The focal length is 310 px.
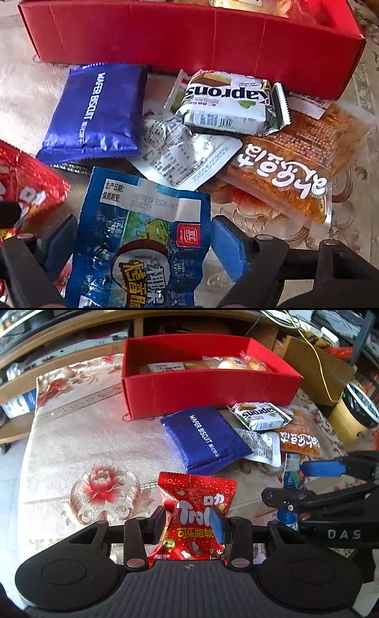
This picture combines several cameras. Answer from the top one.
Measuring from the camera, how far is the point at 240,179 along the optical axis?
195mm

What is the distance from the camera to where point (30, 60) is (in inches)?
10.63

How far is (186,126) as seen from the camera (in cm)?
21.9

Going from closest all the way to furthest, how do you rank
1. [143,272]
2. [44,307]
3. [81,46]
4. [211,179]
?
[44,307]
[143,272]
[211,179]
[81,46]

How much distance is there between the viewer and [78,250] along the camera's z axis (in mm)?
122

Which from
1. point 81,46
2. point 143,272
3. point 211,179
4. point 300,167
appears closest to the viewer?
point 143,272

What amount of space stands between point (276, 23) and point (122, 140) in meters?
0.134

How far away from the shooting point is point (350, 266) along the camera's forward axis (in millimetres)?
76

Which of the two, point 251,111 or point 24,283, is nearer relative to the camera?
point 24,283

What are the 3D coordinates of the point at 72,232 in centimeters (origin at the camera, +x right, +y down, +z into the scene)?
(-4.7, 3.3, 11.7)

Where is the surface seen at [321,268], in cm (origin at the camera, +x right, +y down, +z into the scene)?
(3.7, 3.1, 7.5)

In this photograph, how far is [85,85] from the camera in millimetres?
234

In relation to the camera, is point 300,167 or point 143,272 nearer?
point 143,272

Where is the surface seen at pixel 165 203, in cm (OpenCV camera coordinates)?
(-1.0, 2.2, 13.4)

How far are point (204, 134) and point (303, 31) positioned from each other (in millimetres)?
105

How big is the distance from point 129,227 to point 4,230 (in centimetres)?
7.7

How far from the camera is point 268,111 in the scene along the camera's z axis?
0.689ft

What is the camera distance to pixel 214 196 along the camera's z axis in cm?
20.6

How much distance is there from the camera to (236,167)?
0.200m

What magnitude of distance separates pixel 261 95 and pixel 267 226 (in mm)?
94

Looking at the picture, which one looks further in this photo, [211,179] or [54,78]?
[54,78]

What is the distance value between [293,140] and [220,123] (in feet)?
0.172

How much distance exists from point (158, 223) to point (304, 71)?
0.173 metres
